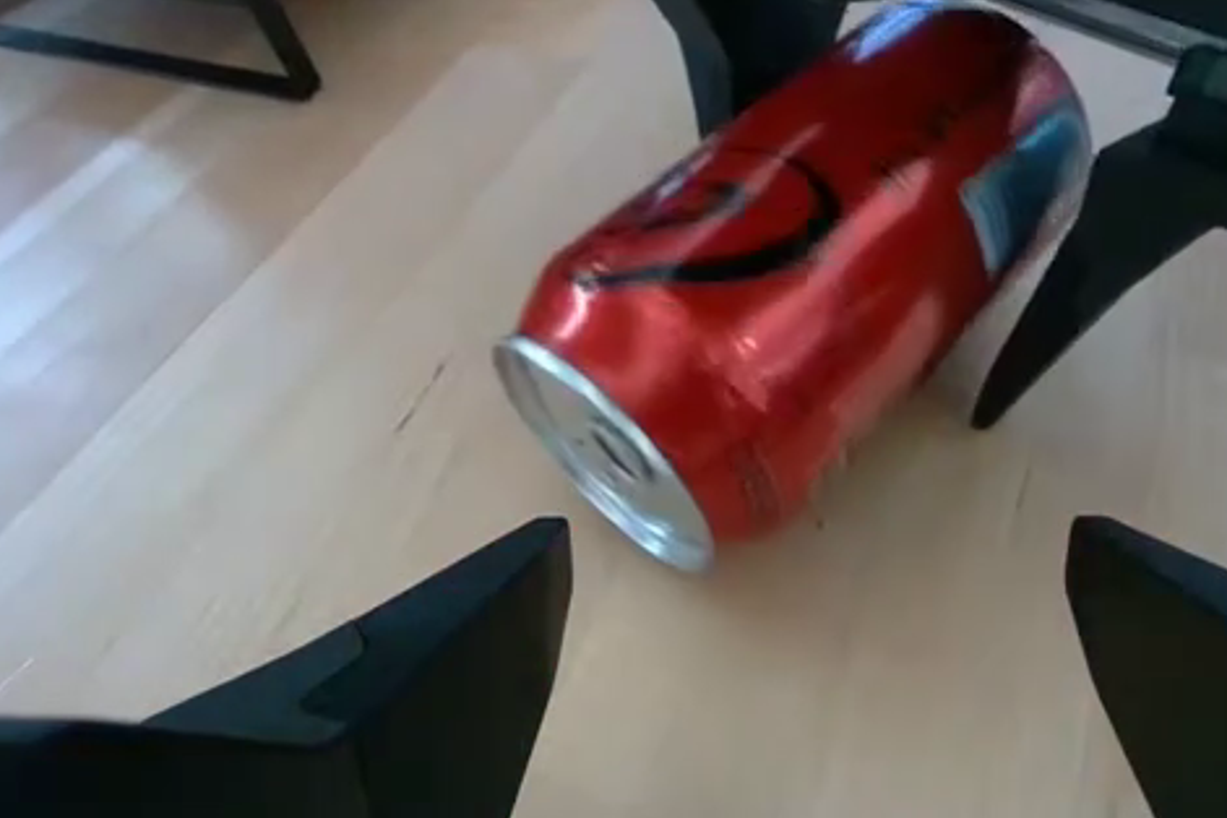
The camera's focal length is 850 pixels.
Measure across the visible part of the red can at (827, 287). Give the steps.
Physical size ≈ 5.6 cm
Opposite edges: (709, 139), (909, 389)
Apparent size = sqrt((909 - 709)^2 + (389 - 139)^2) = 320 px
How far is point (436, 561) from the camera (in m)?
0.179
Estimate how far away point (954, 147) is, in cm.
14.6
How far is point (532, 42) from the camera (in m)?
0.297
